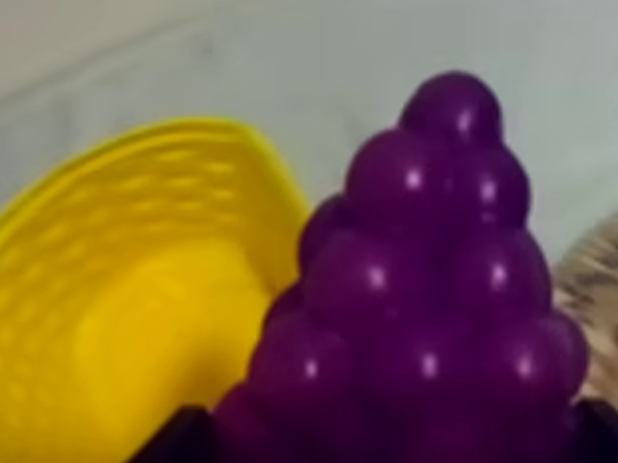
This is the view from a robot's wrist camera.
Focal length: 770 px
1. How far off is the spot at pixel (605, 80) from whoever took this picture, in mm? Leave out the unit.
478
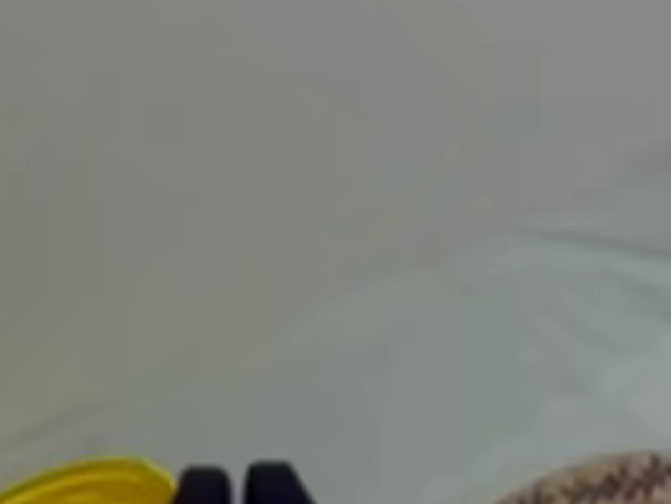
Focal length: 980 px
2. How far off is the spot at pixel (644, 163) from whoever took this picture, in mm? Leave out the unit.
935
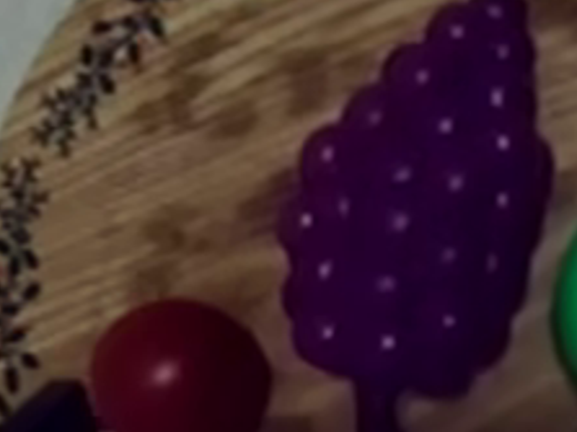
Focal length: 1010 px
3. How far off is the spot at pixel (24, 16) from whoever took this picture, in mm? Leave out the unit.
369
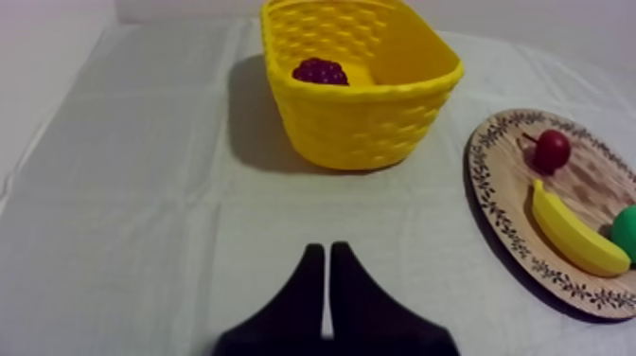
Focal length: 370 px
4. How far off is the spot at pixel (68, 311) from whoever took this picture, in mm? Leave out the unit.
252
